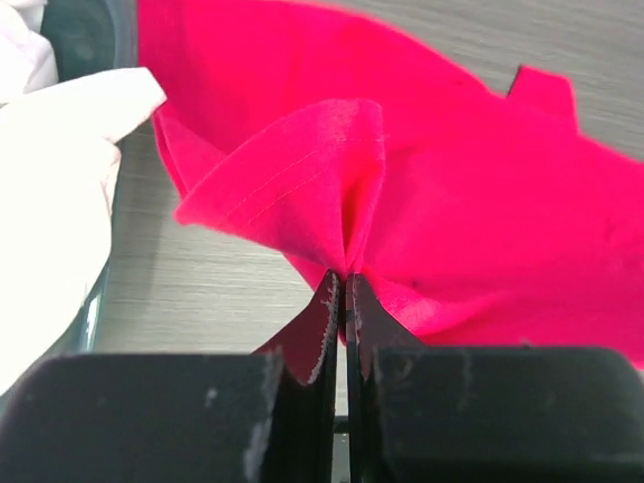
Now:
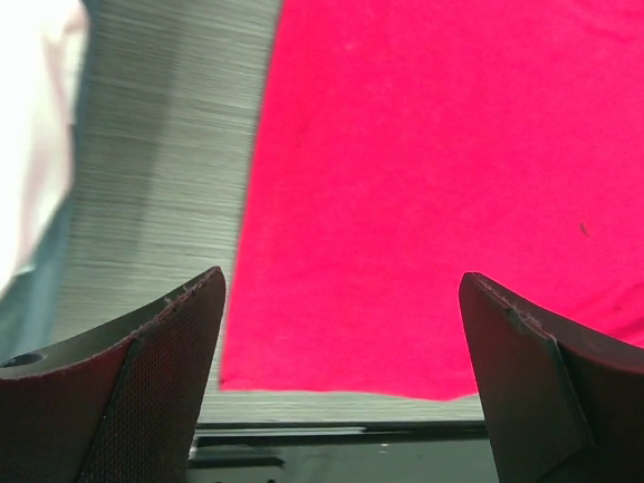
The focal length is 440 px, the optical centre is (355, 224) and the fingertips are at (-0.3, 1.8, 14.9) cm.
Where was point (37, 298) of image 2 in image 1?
[85, 326]
